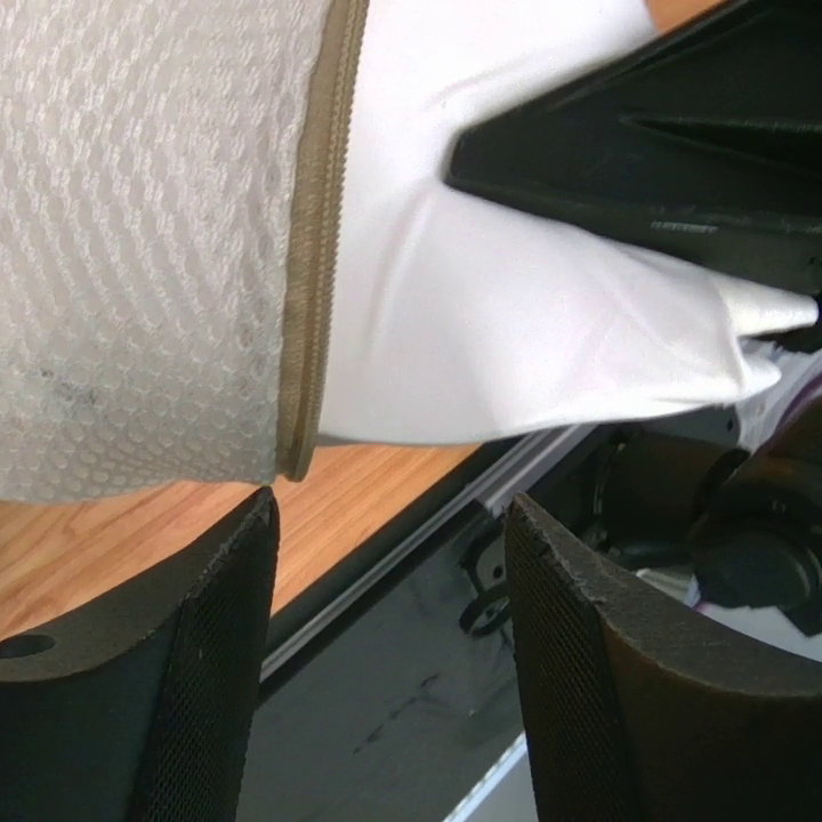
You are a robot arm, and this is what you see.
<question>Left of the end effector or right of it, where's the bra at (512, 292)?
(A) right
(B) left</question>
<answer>A</answer>
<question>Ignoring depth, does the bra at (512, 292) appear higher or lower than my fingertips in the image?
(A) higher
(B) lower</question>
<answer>A</answer>
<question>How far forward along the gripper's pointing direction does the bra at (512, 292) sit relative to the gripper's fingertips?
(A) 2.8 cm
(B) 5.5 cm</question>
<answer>A</answer>
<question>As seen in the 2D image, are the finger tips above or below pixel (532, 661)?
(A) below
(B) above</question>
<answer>B</answer>
